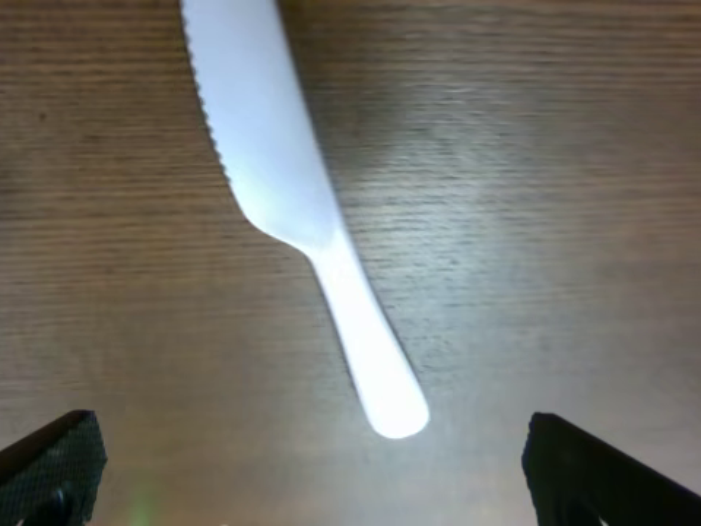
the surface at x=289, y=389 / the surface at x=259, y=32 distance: 11 centimeters
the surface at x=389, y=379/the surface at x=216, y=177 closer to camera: the surface at x=216, y=177
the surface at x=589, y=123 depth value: 12 centimeters
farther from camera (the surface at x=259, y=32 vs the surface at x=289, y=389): the surface at x=289, y=389
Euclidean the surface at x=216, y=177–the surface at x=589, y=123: 9 centimeters
